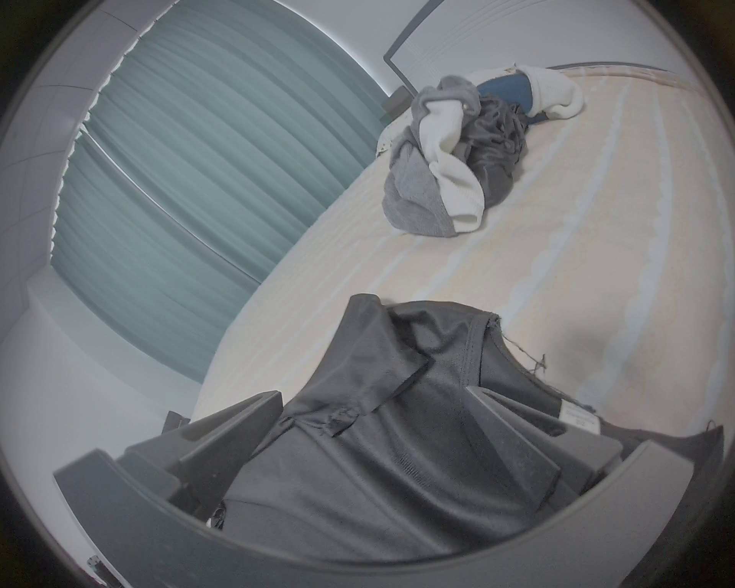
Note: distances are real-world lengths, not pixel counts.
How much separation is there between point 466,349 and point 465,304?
0.044m

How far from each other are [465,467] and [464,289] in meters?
0.131

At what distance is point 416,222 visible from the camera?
0.760 feet

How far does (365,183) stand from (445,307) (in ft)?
2.486

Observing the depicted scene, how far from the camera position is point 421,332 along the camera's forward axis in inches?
5.95

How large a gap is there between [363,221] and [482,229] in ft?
1.013

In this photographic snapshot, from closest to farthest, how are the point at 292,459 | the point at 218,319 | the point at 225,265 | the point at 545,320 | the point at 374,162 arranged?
the point at 545,320
the point at 292,459
the point at 374,162
the point at 225,265
the point at 218,319

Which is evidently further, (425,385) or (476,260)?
(476,260)

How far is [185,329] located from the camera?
1.485 meters

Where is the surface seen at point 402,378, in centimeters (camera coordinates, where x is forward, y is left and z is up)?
(12.7, -2.4, -5.7)

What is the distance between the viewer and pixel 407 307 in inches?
6.30

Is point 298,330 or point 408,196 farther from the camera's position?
point 298,330

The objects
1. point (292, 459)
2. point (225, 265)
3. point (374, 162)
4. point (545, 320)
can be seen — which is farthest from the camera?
point (225, 265)

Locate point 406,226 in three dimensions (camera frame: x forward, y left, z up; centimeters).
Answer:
(25.4, -5.3, 9.0)

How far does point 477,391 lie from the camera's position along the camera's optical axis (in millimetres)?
81

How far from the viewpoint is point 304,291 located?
446 millimetres

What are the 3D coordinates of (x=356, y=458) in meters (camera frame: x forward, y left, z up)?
(0.121, 0.008, -0.121)

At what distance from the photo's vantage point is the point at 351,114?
108.6 cm

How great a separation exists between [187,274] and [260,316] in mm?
1285

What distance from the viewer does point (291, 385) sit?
0.841ft

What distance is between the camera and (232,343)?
0.782 meters

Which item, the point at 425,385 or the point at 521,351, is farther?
the point at 425,385

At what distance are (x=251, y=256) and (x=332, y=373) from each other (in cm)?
153.4
